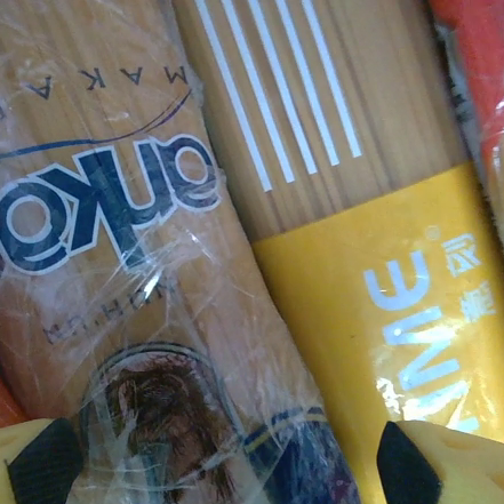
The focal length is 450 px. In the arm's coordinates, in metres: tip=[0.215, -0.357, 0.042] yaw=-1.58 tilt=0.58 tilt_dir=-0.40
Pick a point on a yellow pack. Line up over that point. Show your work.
Yellow pack: pixel (393, 298)
Where the gripper would land: (226, 414)
Error right in the picture ≈ 0.041 m
Error up in the picture ≈ 0.024 m
Picture right, in the arm's axes = (cos(yaw), sin(yaw)) = (cos(-1.58), sin(-1.58)) = (-0.009, -1.000)
Picture up, in the arm's axes = (-sin(yaw), cos(yaw)) = (1.000, -0.009)
Move = error right × picture right + error up × picture up = 0.041 × (-0.009, -1.000) + 0.024 × (1.000, -0.009) = (0.024, -0.041) m
Target = tip + move = (0.215, -0.357) + (0.024, -0.041) = (0.239, -0.398) m
Distance to move = √(0.024² + (-0.041)²) = 0.048 m
Lined up before the move (within 0.02 m)? 0.048 ≥ 0.02, so no
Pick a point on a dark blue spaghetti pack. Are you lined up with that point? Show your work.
Dark blue spaghetti pack: pixel (108, 230)
Where the gripper would land: (226, 414)
Error right in the picture ≈ -0.025 m
Error up in the picture ≈ 0.038 m
Picture right, in the arm's axes = (cos(yaw), sin(yaw)) = (cos(-1.58), sin(-1.58)) = (-0.009, -1.000)
Picture up, in the arm's axes = (-sin(yaw), cos(yaw)) = (1.000, -0.009)
Move = error right × picture right + error up × picture up = -0.025 × (-0.009, -1.000) + 0.038 × (1.000, -0.009) = (0.038, 0.025) m
Target = tip + move = (0.215, -0.357) + (0.038, 0.025) = (0.253, -0.332) m
Distance to move = √(0.038² + 0.025²) = 0.045 m
Lined up (within 0.02 m)? 0.045 ≥ 0.02, so no
